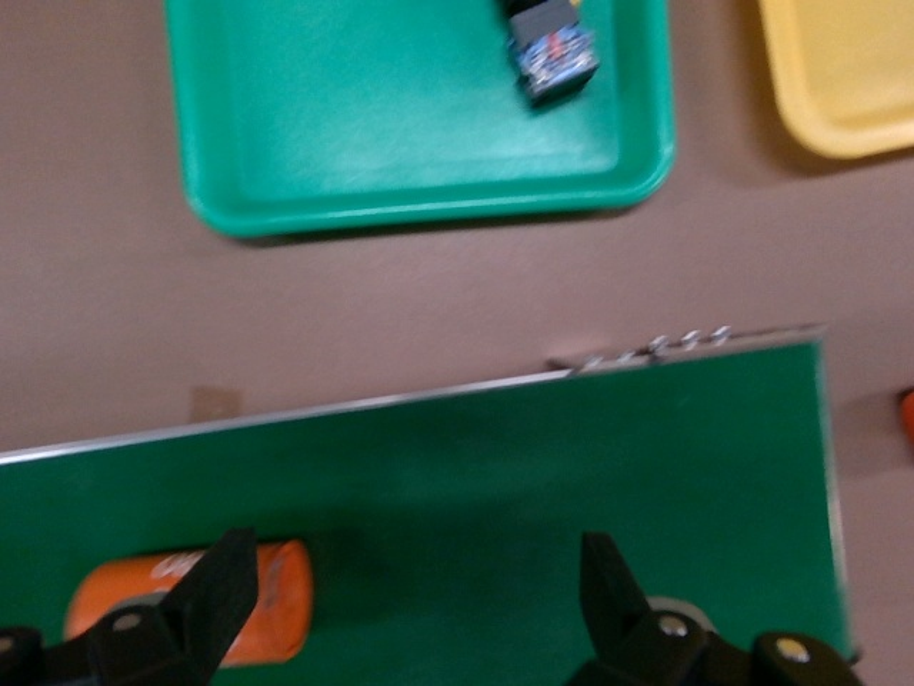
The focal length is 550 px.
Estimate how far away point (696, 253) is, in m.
0.306
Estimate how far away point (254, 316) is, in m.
0.310
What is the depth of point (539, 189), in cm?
29.0
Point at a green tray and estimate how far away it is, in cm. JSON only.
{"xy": [414, 172], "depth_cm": 30.3}
